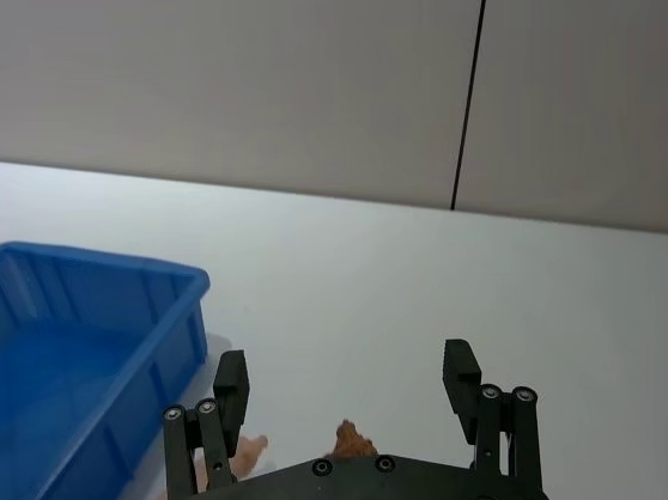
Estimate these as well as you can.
From the camera's point of view, which is nearer: the spot at pixel column 103, row 469 or the spot at pixel column 602, row 274? Answer in a sentence. -> The closer one is the spot at pixel column 103, row 469.
What's the length of the vector from the spot at pixel column 70, row 162 to the spot at pixel column 156, row 436 (inches)? Tell me briefly. -> Somewhere around 19.1 inches.
Guess how far the spot at pixel column 493, row 494 is from the lens. Report lengths in inches. Tell me briefly. -> Depth: 4.1 inches.
Answer this for the image: the spot at pixel column 326, row 353 closer to the camera than the spot at pixel column 156, row 436? -> No
the depth at the spot at pixel column 70, row 162 (inches)? Tell me briefly. -> Around 25.5 inches.
Looking at this photo, what's the depth of the spot at pixel column 333, row 436 (inches)? Tell me briefly. -> About 12.3 inches.
